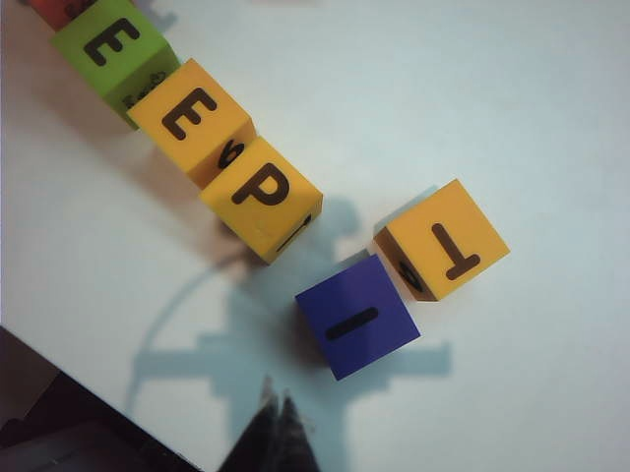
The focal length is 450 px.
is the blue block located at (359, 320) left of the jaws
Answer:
No.
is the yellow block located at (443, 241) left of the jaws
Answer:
No.
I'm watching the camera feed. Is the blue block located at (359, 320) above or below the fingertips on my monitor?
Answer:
Above.
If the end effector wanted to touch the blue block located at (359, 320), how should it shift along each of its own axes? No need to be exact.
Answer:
Right: 1in, down: 3in, forward: 5in.
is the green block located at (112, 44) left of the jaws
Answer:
Yes.
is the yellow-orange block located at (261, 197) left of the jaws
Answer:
Yes.
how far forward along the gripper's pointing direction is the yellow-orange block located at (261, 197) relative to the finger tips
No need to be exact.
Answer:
6in.
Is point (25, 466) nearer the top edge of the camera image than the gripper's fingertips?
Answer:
No.
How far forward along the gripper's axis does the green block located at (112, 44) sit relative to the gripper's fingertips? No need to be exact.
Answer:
8in.
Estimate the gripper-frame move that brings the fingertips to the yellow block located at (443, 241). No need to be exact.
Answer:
Right: 3in, down: 2in, forward: 6in.
